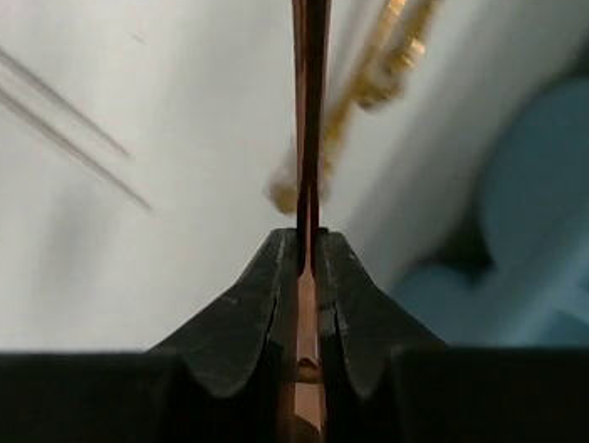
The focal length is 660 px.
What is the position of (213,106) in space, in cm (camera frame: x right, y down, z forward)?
(-3.2, -4.6, 25.9)

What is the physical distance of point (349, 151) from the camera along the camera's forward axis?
30.1cm

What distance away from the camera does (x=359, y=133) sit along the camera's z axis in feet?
0.967

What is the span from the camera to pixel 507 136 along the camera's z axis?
0.316m

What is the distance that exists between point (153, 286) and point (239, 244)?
46 mm

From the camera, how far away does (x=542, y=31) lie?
0.937 feet

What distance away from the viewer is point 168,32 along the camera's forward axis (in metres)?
0.230

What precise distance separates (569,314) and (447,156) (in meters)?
0.105

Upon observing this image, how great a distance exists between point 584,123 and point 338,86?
10.3cm

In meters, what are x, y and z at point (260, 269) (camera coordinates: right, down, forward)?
(-0.006, 0.008, 0.115)

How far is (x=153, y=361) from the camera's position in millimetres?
35

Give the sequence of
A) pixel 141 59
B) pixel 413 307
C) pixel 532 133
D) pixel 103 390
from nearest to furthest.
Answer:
1. pixel 103 390
2. pixel 141 59
3. pixel 532 133
4. pixel 413 307

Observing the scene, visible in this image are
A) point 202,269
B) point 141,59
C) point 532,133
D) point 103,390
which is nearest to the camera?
point 103,390

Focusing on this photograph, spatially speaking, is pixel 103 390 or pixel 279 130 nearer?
pixel 103 390

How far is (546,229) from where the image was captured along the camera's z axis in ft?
0.860

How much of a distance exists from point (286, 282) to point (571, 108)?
8.63 inches

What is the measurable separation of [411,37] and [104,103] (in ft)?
0.404

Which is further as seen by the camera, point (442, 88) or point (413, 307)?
point (413, 307)

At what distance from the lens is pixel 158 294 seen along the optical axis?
1.076ft

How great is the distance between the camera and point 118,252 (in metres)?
0.299

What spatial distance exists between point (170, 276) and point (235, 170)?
0.223 ft

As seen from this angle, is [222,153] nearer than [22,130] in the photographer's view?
No

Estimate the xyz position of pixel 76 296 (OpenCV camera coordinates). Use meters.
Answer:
(-0.100, 0.034, 0.311)
